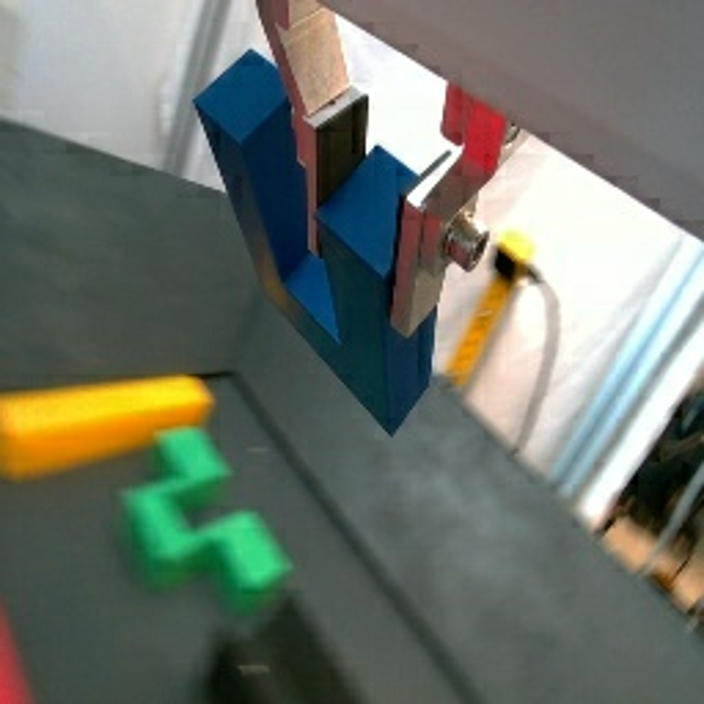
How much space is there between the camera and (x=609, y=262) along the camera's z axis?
21.42 inches

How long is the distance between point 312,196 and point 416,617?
0.43 meters

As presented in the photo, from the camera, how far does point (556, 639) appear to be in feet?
1.49

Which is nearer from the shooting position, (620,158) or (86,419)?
(620,158)

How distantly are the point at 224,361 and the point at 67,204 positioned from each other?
243mm

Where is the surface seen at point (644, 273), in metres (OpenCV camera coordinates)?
(0.369, -0.075, 0.523)

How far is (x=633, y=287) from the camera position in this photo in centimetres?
53.0

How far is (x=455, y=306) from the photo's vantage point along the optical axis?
67.2cm

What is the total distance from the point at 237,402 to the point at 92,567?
0.28 metres

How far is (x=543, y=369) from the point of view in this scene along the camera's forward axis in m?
0.59

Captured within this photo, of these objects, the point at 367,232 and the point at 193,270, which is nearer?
the point at 367,232

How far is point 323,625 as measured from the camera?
416 millimetres

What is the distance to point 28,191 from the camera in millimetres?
430

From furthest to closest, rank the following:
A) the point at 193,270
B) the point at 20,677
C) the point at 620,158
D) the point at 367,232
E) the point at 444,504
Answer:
the point at 193,270 → the point at 444,504 → the point at 20,677 → the point at 367,232 → the point at 620,158

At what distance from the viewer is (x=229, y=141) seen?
6.39 inches

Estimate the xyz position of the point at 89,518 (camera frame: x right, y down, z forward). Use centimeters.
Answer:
(-22.0, 10.6, 37.0)

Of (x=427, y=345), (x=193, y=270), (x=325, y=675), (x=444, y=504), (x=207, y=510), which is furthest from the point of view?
(x=193, y=270)

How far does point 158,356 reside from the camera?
21.19 inches

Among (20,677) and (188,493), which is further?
(188,493)

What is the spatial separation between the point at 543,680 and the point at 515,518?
0.13 m

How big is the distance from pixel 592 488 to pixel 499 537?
14.7 centimetres

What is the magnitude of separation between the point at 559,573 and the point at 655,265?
30.1 centimetres

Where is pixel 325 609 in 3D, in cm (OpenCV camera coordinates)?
(-1.8, 19.2, 43.2)
